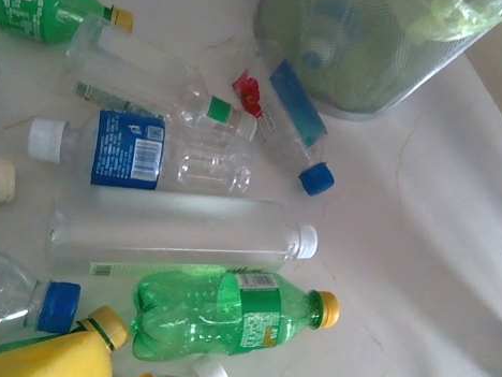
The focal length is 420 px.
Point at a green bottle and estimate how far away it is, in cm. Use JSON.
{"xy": [215, 314], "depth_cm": 29.3}
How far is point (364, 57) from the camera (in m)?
0.414
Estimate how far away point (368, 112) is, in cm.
50.9
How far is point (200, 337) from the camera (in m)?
0.288
